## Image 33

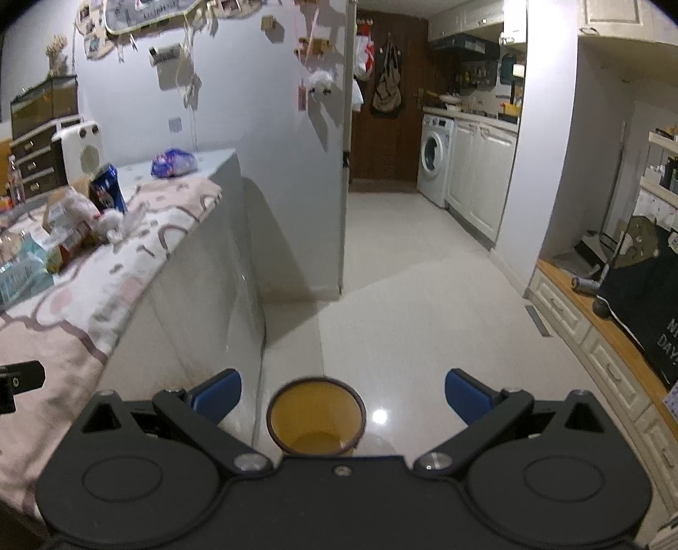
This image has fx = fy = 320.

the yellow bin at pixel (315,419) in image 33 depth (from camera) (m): 0.91
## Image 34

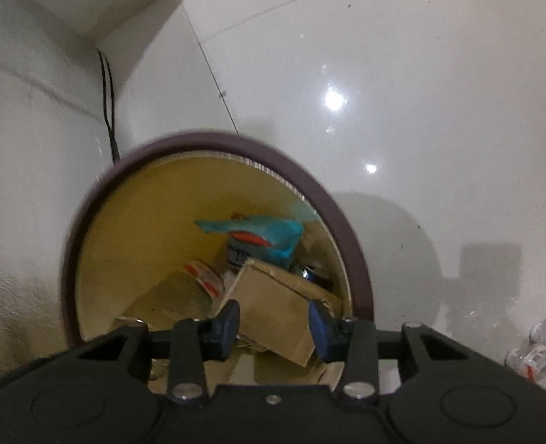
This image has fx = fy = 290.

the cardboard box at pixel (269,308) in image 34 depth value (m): 0.20
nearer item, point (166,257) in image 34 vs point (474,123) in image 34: point (166,257) in image 34
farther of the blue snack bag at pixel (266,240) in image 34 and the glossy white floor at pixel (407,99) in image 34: glossy white floor
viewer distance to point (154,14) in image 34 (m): 0.59
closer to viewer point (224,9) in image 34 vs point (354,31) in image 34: point (354,31) in image 34
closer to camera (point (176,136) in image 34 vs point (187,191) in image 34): point (176,136) in image 34
